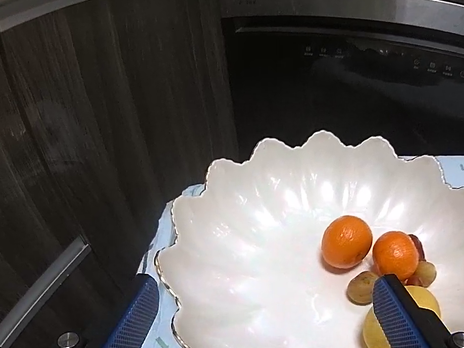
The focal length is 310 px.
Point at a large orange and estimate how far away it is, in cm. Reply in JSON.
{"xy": [349, 237], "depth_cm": 24.4}
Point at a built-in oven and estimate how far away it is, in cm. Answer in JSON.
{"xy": [427, 75], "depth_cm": 43.1}
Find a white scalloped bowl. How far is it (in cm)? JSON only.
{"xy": [264, 314], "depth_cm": 24.0}
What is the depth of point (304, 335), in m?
0.224
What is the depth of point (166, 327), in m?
0.232
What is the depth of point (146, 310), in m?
0.098
